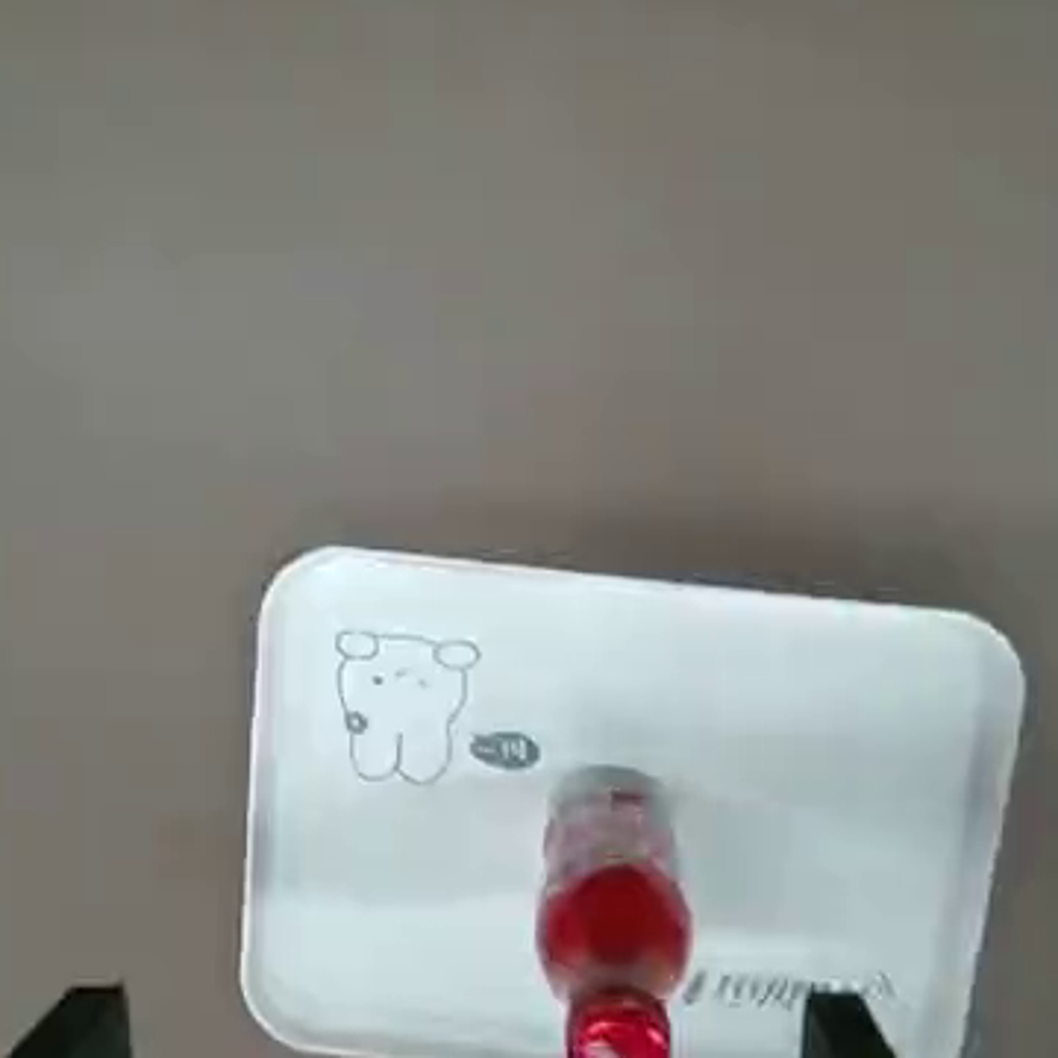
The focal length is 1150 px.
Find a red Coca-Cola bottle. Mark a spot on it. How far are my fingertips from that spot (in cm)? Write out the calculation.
Where the fingertips would meet: pixel (473, 1009), depth ≈ 15.6 cm
Red Coca-Cola bottle: pixel (609, 924), depth ≈ 34.7 cm
Ahead = object depth - fingertip depth = 34.7 - 15.6 = 19.1 cm
Right of the fingertips ≈ 3.1 cm
Down from the fingertips ≈ 3.6 cm
Total distance = √(ahead² + right² + down²) = √(19.1² + 3.1² + 3.6²) = 19.7 cm
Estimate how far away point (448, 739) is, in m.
0.476
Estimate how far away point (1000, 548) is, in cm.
45.3
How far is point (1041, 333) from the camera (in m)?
0.438
